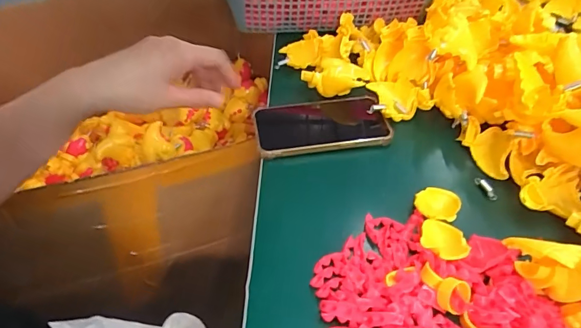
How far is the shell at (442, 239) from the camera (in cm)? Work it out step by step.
Opposite edges: (421, 226), (469, 253)
True size ≈ 4.7 cm
Size in pixels = sqrt((469 - 421)^2 + (253 - 226)^2) = 55 px
Focal length ≈ 410 px
Depth = focal length * true size / size in pixels = 410 * 4.7 / 55 = 35.0 cm
